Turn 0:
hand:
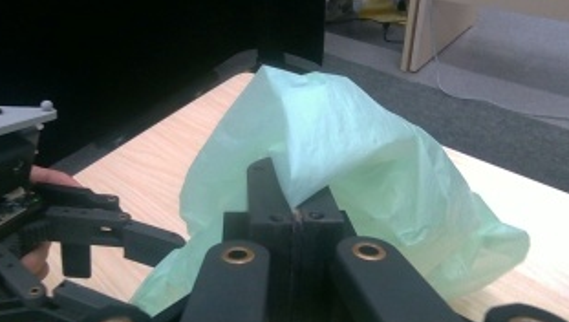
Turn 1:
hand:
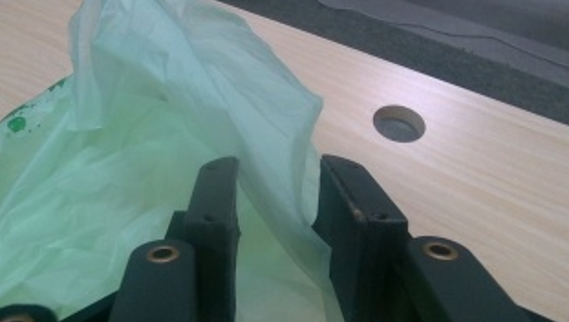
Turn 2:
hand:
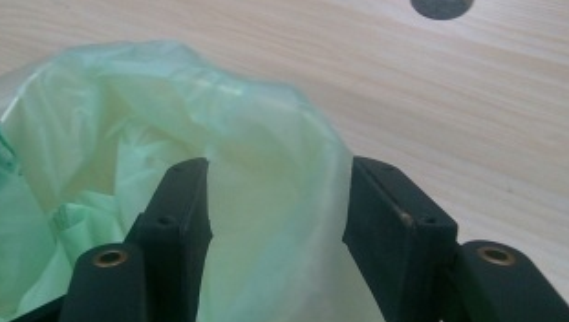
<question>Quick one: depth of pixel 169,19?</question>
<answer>0.38 m</answer>
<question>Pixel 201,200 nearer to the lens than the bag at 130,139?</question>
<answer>yes</answer>
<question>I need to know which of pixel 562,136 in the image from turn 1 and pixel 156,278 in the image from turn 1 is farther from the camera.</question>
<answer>pixel 562,136 in the image from turn 1</answer>
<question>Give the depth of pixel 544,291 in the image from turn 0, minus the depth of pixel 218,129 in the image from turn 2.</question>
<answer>0.19 m</answer>
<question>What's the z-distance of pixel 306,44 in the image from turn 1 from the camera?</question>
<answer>0.47 m</answer>
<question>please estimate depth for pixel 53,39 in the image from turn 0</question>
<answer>0.97 m</answer>
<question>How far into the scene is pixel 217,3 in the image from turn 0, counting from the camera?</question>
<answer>1.34 m</answer>
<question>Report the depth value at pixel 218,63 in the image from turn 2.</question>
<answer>0.35 m</answer>
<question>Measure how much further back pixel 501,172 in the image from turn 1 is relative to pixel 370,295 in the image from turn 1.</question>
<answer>0.29 m</answer>
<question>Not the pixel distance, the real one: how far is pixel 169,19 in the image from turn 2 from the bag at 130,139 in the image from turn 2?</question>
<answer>0.22 m</answer>
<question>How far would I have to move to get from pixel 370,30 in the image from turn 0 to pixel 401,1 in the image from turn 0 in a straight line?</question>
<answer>0.31 m</answer>
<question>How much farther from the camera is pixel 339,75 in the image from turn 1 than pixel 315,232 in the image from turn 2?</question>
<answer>0.30 m</answer>
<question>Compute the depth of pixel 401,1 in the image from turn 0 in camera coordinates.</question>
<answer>2.29 m</answer>
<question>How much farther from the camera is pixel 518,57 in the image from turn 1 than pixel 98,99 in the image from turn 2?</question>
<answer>1.36 m</answer>
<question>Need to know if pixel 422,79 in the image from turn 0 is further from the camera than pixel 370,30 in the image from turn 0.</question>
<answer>no</answer>
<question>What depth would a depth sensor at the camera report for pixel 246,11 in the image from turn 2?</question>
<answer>0.37 m</answer>
